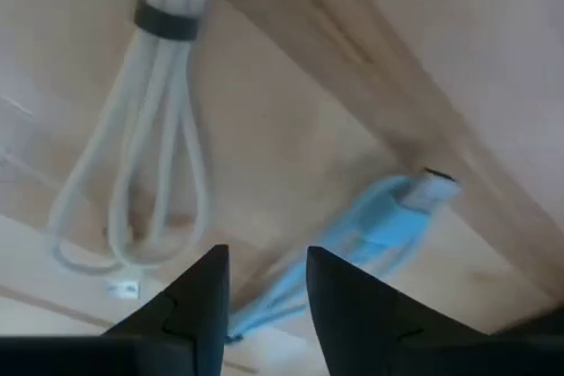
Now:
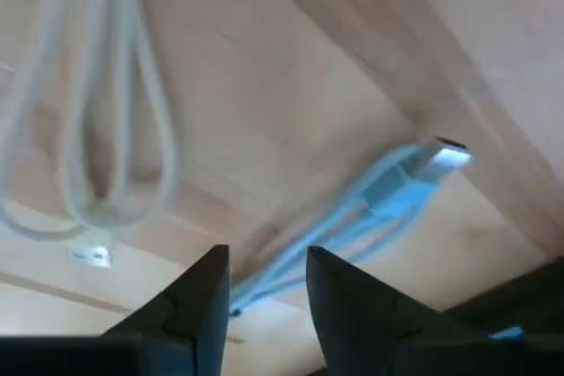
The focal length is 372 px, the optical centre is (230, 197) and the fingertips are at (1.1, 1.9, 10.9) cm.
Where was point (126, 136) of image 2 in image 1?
[167, 185]
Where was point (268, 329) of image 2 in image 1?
[278, 359]
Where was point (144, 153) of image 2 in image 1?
[179, 202]
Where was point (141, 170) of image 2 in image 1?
[175, 215]
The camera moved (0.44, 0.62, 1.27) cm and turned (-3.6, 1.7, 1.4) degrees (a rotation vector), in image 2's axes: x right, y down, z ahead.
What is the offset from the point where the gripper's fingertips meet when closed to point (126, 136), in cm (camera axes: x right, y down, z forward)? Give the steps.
Same point in image 1: (167, 185)
Lens distortion: small
With the camera's turn undone = (167, 185) rotated by (3.6, -1.7, -1.4) degrees = (155, 163)
Parallax in x = 155 - 126 = 29 px
Pixels from centre = 155 - 230 = -75 px
Depth = (focal length * move right - pixels from centre * move ahead) / parallax = (372 * 0.44 - (-75) * 1.27) / 29 = (163.68 - (-95.25)) / 29 = 258.93 / 29 = 8.9 cm
Right of the camera = (x - centre x) * depth / focal length = (126 - 230) * 8.9 / 372 = -2.5 cm
Down from the camera = (y - centre y) * depth / focal length = (136 - 197) * 8.9 / 372 = -1.5 cm
From the fingertips = (right, down, depth) - fingertips = (-2.5, -1.5, 8.9) - (1.1, 1.9, 10.9) = (-3.6, -3.4, -2.0) cm
Between the fingers? no
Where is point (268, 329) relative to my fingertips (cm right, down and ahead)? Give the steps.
Same point in image 1: (278, 359)
Lens distortion: small
With the camera's turn undone = (278, 359) rotated by (3.6, -1.7, -1.4) degrees = (269, 330)
Parallax in x = 269 - 268 = 1 px, too small to triangulate
Depth ~ 18.5 cm
Right of the camera = (x - centre x) * depth / focal length = (268 - 230) * 18.5 / 372 = 1.9 cm
Down from the camera = (y - centre y) * depth / focal length = (329 - 197) * 18.5 / 372 = 6.6 cm
From the fingertips = (right, down, depth) - fingertips = (1.9, 6.6, 18.5) - (1.1, 1.9, 10.9) = (0.8, 4.7, 7.6) cm
Between the fingers? no
